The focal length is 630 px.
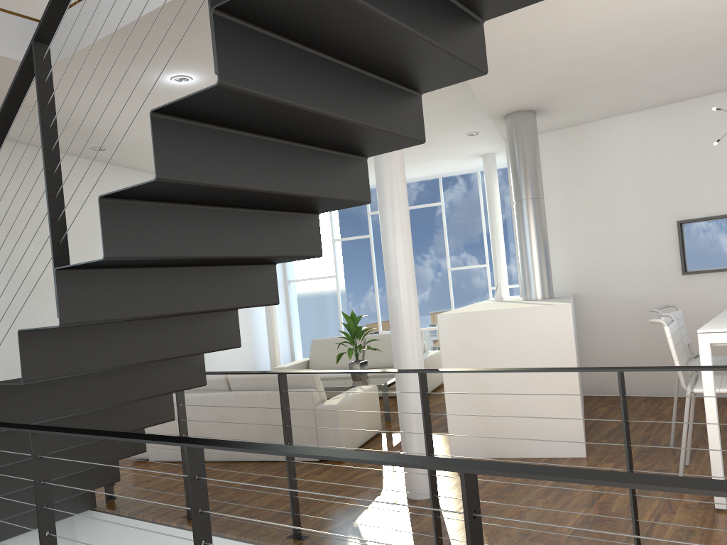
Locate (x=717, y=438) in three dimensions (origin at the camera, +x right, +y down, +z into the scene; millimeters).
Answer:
(1413, 599, 2513)

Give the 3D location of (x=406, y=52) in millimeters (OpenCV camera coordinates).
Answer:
(119, -655, 1741)

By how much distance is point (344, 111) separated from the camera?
1759 mm

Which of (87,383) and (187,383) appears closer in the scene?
(87,383)

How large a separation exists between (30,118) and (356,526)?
3.46 m

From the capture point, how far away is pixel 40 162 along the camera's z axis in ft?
16.3

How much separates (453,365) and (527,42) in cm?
179

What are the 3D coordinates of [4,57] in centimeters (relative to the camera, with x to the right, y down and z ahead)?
(-186, -120, 325)

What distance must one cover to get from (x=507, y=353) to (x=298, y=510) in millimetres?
1507

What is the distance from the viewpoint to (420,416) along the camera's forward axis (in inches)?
119

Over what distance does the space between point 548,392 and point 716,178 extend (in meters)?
2.32

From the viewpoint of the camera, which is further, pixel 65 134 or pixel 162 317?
pixel 65 134

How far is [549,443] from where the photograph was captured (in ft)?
11.5

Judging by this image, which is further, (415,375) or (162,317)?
(415,375)

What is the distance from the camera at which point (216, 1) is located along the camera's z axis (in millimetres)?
1399

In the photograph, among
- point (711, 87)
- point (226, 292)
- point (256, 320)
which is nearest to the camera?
point (226, 292)

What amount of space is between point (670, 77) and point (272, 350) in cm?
532

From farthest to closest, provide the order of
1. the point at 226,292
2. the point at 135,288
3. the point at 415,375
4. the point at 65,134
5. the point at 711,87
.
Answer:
the point at 65,134, the point at 711,87, the point at 415,375, the point at 226,292, the point at 135,288

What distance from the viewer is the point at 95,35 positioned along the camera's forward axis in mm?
3177

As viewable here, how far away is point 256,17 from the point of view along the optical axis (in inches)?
56.8

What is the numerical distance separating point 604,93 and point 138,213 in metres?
3.55

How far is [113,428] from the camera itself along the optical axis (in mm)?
2712

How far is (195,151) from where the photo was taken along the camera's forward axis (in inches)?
64.0
